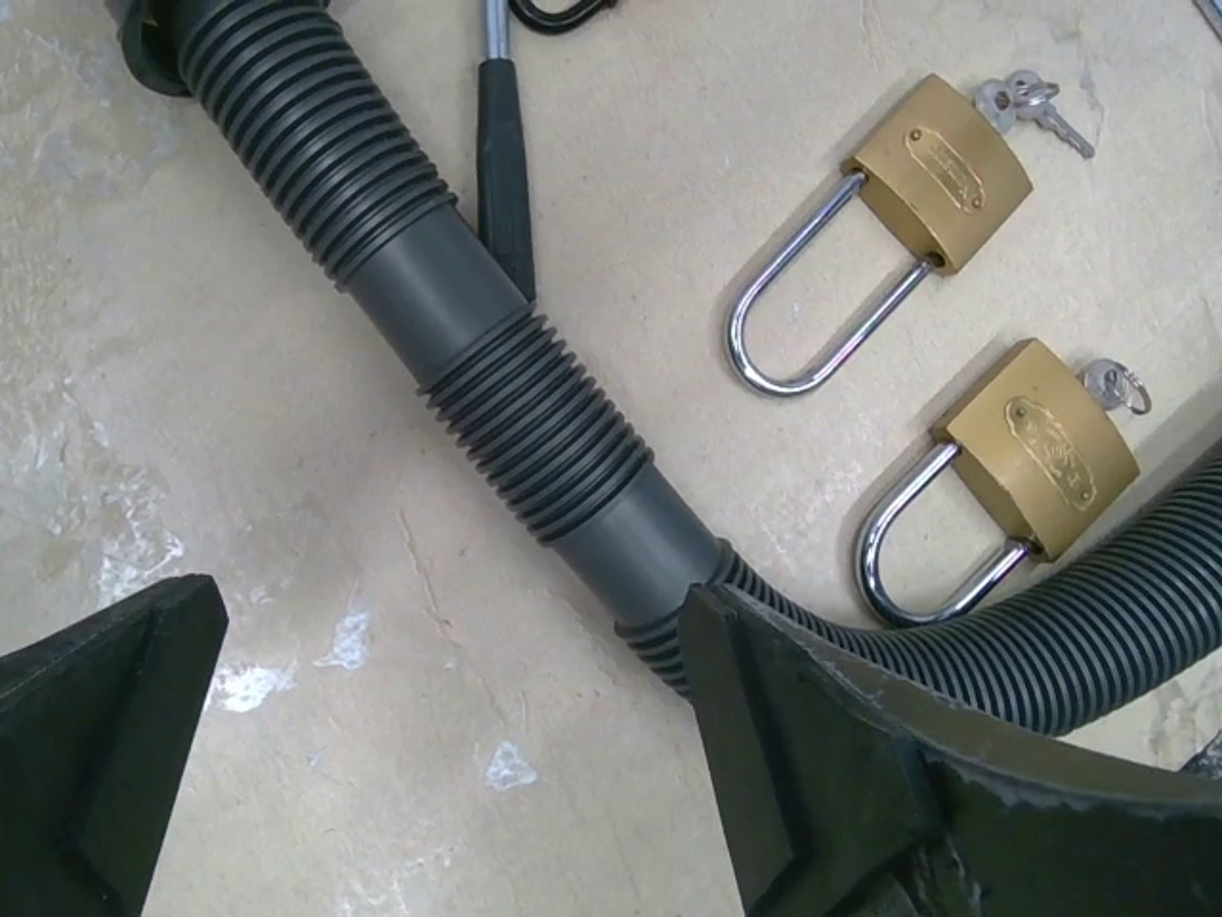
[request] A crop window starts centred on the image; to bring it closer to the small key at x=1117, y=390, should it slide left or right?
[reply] right
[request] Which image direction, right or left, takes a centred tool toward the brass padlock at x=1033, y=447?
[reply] right
